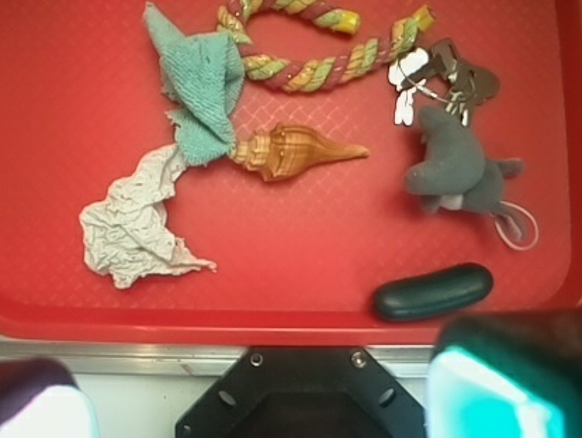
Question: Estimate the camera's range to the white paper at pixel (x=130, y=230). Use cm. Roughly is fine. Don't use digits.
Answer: twenty-seven centimetres

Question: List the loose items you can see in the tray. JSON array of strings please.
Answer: ["teal cloth", "crumpled white paper", "twisted multicolored rope-like item", "brown spiral shell", "bunch of keys", "grey plush toy", "dark green cucumber-shaped object"]

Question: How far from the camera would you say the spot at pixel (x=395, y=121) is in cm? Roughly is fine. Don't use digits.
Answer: thirty centimetres

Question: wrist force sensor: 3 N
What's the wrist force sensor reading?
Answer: The wrist force sensor reads 3 N.

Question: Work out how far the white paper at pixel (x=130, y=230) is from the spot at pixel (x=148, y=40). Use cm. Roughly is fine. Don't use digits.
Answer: twelve centimetres

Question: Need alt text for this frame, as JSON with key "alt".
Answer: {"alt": "View from a robot gripper of assorted small items scattered on a textured surface, with dark gripper hardware along the bottom edge."}

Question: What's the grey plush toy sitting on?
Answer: The grey plush toy is on the red tray.

